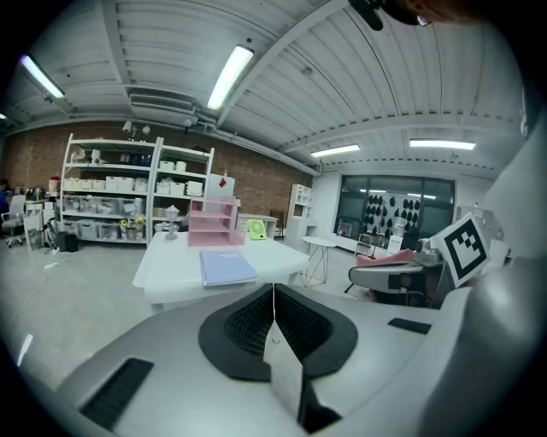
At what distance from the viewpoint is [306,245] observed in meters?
3.889

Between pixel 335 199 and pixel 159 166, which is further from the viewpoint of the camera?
pixel 335 199

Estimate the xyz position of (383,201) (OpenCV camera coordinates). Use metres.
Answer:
(3.379, -0.594, 3.185)

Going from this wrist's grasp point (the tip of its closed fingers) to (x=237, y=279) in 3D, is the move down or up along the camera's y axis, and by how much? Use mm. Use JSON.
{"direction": "down", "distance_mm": 138}

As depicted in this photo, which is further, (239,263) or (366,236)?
(366,236)

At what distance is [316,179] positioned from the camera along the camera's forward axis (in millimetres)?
4716

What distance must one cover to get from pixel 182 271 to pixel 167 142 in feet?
10.590

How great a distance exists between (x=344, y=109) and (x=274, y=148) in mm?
2415

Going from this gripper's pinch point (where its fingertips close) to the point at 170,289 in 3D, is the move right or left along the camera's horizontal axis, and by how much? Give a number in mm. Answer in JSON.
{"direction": "left", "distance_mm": 297}

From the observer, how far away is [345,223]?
4046 millimetres

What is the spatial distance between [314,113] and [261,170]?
2.033 meters

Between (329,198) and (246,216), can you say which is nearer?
(246,216)

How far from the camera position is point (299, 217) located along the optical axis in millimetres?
4609

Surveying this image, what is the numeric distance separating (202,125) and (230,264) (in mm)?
3247

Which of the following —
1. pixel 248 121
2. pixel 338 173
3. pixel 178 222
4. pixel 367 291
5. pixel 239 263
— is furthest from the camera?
pixel 338 173

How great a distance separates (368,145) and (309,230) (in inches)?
129.48

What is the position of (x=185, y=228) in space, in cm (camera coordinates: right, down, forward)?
(-150.6, 13.6, 200.1)

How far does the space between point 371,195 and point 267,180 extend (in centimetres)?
330.6

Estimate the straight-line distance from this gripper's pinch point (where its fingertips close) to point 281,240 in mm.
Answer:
4198

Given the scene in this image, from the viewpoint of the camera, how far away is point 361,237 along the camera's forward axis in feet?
10.903

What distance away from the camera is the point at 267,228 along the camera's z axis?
11.961ft

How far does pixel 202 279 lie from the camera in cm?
35.1

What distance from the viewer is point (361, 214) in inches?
145.49

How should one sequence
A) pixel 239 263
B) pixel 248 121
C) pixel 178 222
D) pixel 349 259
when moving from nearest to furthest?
pixel 239 263 < pixel 178 222 < pixel 248 121 < pixel 349 259

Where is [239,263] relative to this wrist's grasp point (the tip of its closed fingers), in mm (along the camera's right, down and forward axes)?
(-139, 123, 398)

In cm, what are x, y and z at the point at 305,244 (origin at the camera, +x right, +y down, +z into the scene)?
(105.4, 75.5, 393.2)

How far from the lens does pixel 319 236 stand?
4.491 m
